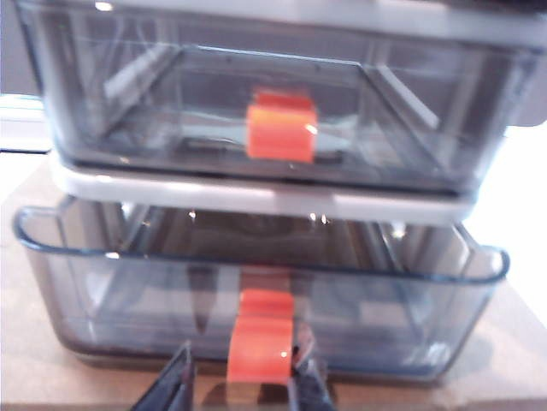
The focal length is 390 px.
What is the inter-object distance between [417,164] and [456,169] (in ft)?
0.033

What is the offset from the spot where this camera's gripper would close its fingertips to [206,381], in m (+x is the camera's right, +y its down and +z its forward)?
(-0.014, 0.017, 0.028)

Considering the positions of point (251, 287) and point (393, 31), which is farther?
point (251, 287)

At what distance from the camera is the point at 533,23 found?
83 millimetres

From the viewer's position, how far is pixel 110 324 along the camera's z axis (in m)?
0.114

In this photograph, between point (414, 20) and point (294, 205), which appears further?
point (294, 205)

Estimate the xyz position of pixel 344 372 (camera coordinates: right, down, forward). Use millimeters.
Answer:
(21, 54, 128)

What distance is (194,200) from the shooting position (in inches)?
3.99

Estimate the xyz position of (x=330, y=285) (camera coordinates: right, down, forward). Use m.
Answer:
(0.014, 0.022, 0.109)

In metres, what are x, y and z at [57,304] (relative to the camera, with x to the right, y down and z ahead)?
(-0.062, 0.027, 0.109)

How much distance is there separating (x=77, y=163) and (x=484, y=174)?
0.106m

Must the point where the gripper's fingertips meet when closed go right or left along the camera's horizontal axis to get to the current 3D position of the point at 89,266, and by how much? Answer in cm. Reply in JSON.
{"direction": "left", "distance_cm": 4.1}

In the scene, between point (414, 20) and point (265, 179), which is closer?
point (414, 20)

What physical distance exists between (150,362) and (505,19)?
0.131 metres

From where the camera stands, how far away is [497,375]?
136 millimetres

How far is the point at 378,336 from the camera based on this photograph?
0.121 meters

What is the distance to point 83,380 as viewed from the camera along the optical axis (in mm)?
119

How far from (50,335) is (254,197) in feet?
0.290

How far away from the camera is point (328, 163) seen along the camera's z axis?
0.335 feet

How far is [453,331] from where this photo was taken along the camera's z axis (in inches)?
4.70

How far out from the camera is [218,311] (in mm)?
112

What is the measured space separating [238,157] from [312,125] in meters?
0.025

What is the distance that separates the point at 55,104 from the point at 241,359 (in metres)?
0.074

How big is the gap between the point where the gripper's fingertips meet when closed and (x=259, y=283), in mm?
21
